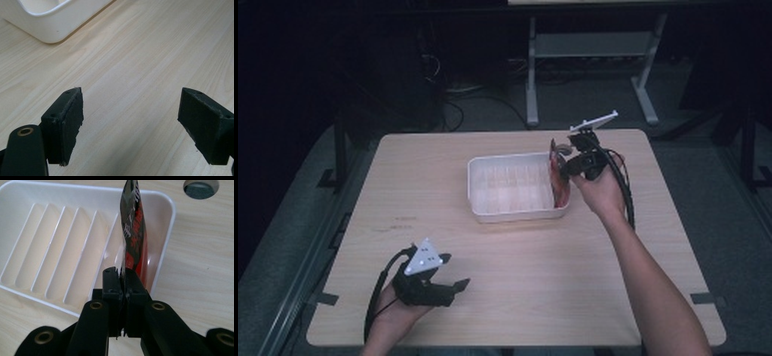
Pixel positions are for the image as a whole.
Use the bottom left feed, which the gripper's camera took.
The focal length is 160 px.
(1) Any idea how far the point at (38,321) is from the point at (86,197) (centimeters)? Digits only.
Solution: 19.7
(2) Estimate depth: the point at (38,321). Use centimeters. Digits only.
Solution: 23.9
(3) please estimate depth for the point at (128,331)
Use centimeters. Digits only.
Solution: 7.9
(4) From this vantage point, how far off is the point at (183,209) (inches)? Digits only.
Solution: 9.9
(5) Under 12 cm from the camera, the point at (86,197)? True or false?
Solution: false
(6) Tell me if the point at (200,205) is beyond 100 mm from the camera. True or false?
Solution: true
